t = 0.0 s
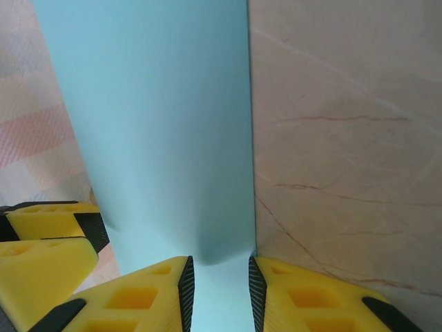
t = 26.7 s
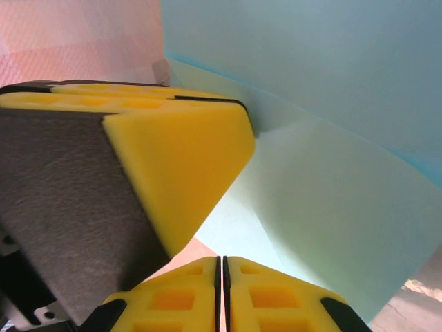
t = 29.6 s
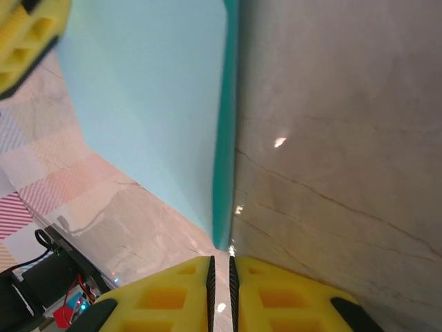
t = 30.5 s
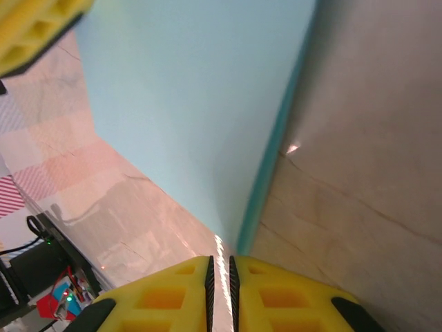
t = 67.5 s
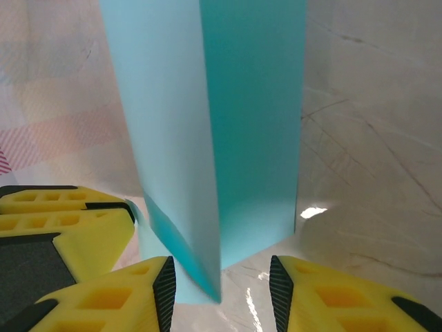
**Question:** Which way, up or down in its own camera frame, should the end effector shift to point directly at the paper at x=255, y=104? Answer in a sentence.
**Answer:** Going by the hand-eye camera, the hand must shift toward the paper at x=255, y=104 up.

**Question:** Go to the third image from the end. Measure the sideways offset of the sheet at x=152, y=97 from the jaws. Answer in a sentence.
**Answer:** To be in line with the sheet at x=152, y=97, the fingertips should slide 2cm to the left.

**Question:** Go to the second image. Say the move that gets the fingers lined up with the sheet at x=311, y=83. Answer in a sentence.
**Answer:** The lateral and vertical move bringing the gripper in line with the sheet at x=311, y=83 is 2cm to the right and 6cm up.

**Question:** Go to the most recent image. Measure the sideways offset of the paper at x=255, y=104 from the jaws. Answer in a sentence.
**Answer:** The sideways correction needed to align the end effector with the paper at x=255, y=104 is 1cm to the right.

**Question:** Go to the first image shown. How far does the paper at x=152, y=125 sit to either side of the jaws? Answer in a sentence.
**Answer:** Measured left/right from the fingertips, the paper at x=152, y=125 sits 2cm to the left.

